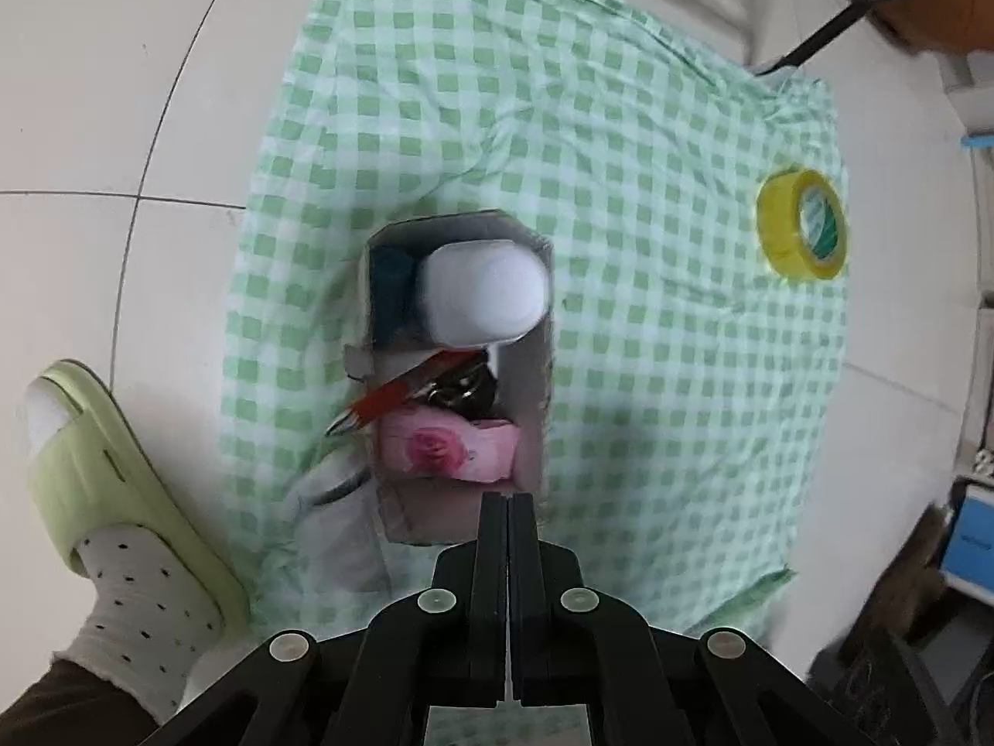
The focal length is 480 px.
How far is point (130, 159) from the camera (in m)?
0.241
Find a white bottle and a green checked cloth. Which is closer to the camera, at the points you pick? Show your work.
White bottle: pixel (487, 294), depth ≈ 19.9 cm
Green checked cloth: pixel (661, 402), depth ≈ 41.0 cm
Compare the depths: 19.9 < 41.0
Answer: white bottle
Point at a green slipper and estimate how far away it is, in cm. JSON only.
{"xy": [120, 503], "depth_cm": 23.8}
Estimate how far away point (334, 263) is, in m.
0.305
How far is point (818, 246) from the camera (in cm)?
43.7
